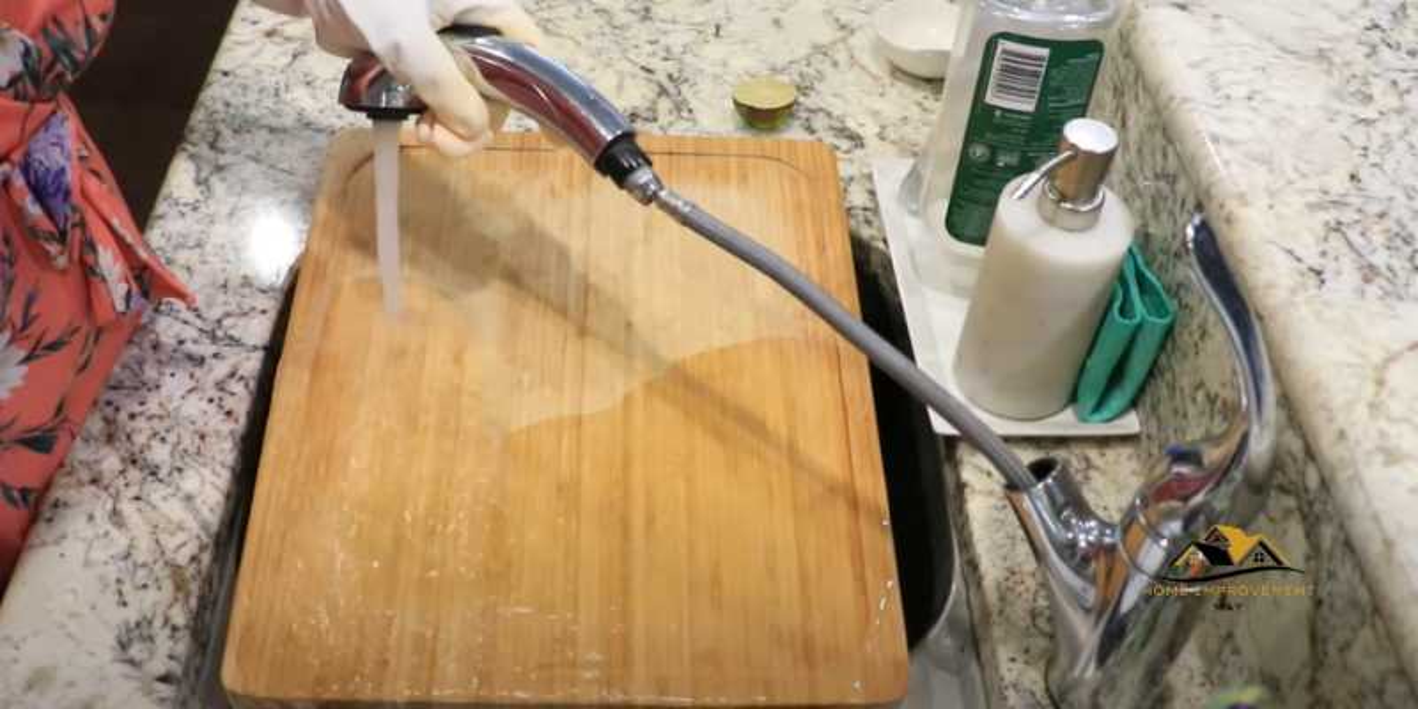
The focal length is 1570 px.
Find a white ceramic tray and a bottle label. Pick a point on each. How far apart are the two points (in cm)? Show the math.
White ceramic tray: pixel (950, 311), depth ≈ 108.7 cm
Bottle label: pixel (1016, 119), depth ≈ 100.8 cm
Offset in the image plane ≈ 12.4 cm
Depth offset = 108.7 - 100.8 = 7.9 cm
Total distance = sqrt(offset in the image plane^2 + depth offset^2) = sqrt(12.4^2 + 7.9^2) = 14.7 cm
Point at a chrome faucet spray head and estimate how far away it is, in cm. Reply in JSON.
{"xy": [518, 91], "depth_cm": 98.2}
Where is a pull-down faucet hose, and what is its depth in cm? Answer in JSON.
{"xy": [839, 321], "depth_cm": 89.1}
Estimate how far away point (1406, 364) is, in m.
0.800
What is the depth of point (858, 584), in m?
0.939
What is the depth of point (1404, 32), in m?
0.985
